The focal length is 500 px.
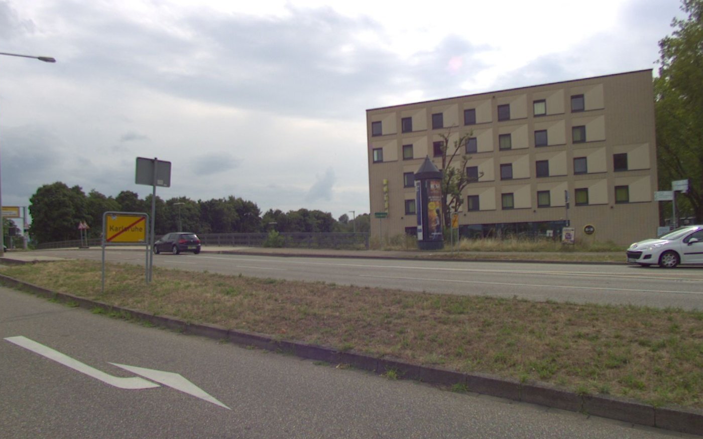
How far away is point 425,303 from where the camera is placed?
7790 millimetres

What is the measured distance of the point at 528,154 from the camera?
47.9 m

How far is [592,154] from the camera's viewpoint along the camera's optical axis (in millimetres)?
46219

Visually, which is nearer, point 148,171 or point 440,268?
point 148,171

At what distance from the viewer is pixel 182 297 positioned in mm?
9557

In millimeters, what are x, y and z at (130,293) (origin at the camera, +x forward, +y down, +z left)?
(10449, 1542, 4751)

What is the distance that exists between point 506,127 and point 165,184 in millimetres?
42320

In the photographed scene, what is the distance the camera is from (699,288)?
34.8 ft

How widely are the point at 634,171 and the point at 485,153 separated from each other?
12.5 m

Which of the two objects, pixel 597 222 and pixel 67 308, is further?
pixel 597 222

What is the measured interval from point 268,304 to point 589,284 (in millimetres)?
7488

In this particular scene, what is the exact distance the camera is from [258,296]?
357 inches

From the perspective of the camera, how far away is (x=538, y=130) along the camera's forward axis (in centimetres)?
4777

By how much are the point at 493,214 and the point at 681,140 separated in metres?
23.8

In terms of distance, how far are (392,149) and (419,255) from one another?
27.9m

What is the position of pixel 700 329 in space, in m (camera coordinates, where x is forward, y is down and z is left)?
(5.61, 1.14, -3.72)

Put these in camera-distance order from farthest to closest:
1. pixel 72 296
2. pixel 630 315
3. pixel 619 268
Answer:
pixel 619 268
pixel 72 296
pixel 630 315

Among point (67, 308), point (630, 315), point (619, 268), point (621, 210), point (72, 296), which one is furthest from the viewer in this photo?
point (621, 210)

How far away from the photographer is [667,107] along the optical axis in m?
55.7

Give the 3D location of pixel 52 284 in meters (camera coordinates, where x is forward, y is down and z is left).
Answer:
(12.41, 1.64, 7.69)

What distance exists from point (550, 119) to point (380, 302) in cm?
4444

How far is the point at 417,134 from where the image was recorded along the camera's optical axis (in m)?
51.5

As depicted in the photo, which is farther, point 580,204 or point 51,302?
point 580,204
